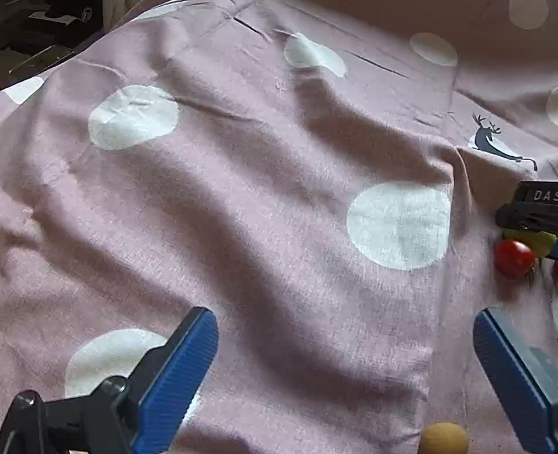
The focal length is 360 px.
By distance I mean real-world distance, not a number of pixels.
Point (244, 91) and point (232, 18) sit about 0.12m from each other.
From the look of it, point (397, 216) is 0.21m from the camera.
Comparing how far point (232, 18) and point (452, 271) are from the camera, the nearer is point (452, 271).
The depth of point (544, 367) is 0.07m.
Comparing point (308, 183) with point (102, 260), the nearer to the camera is point (102, 260).
